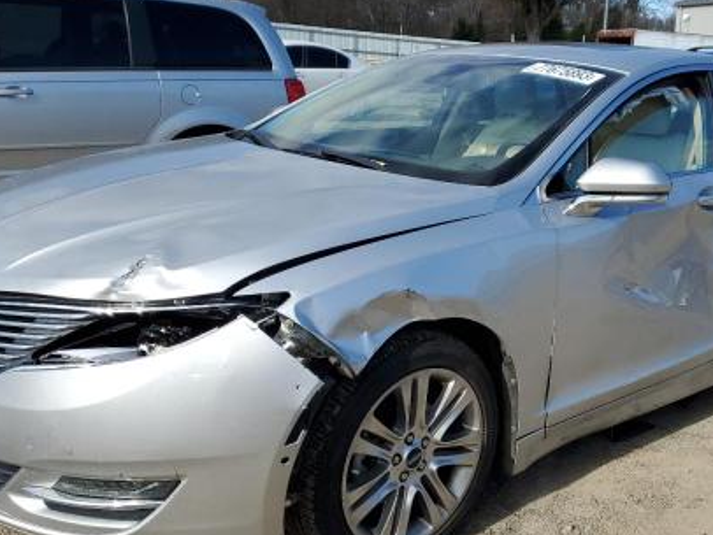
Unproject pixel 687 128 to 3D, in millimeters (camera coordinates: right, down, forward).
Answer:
(1350, -566, 3608)

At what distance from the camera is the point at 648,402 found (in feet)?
11.2

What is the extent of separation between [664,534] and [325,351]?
148 centimetres

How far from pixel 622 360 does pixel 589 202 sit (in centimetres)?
63

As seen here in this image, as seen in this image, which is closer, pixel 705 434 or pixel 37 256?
pixel 37 256

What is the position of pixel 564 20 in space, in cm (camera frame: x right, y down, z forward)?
(1307, -1555, 5582)

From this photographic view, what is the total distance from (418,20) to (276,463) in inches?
2264

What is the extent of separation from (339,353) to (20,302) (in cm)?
85

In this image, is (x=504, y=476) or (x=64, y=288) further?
(x=504, y=476)

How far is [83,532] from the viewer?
237 centimetres

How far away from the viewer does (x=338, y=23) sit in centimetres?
5771

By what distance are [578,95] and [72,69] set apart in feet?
14.3

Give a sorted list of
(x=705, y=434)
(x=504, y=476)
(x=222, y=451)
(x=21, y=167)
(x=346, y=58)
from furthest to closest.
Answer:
(x=346, y=58) > (x=21, y=167) > (x=705, y=434) > (x=504, y=476) > (x=222, y=451)

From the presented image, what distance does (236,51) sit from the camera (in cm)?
713

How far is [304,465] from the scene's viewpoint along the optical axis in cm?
239

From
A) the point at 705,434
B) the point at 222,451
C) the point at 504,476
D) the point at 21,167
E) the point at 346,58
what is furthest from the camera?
the point at 346,58

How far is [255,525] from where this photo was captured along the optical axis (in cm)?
239

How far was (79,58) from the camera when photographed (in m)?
6.58

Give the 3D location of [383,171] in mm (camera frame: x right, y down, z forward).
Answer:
(96, -336, 3144)

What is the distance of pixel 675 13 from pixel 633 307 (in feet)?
227

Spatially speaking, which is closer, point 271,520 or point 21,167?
point 271,520

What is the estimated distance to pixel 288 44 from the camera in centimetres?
1447

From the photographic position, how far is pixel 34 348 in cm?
236
